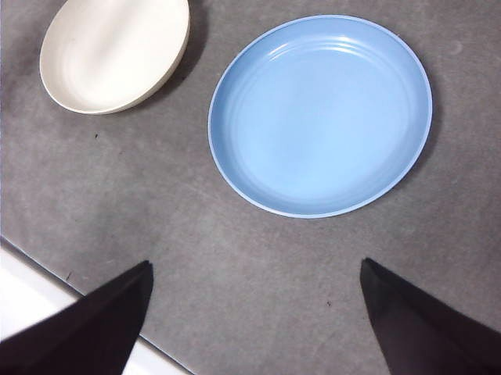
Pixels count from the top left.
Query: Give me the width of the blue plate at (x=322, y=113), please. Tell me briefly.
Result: Something like 20.0 centimetres.
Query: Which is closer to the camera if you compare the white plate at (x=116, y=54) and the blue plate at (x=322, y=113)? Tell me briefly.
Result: The blue plate is nearer the lens.
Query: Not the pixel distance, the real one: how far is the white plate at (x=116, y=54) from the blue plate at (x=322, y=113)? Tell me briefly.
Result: It's about 25.6 centimetres.
